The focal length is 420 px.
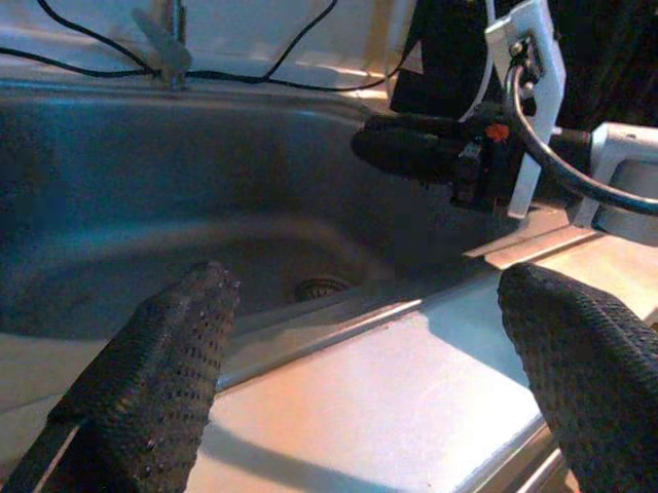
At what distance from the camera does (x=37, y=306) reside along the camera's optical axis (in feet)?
1.247

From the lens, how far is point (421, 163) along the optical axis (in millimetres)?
238

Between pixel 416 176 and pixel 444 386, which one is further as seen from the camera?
pixel 416 176

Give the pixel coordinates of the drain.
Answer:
(320, 289)

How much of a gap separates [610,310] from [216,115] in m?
0.472

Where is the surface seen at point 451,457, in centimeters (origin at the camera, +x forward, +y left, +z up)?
(15.0, -4.4, -7.5)

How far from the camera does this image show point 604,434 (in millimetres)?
64

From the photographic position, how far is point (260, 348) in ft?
0.552

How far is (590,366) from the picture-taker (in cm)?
6.8

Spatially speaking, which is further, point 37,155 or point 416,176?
point 37,155

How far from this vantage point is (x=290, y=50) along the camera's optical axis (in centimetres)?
58.0

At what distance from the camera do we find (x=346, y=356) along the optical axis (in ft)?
0.585

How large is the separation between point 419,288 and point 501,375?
0.061 m

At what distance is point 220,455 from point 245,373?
0.033 m

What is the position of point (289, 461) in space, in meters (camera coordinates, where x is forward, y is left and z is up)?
(0.133, 0.013, -0.068)

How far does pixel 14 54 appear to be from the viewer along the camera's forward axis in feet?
1.345

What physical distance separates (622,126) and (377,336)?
16.0 cm

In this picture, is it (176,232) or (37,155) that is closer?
(37,155)
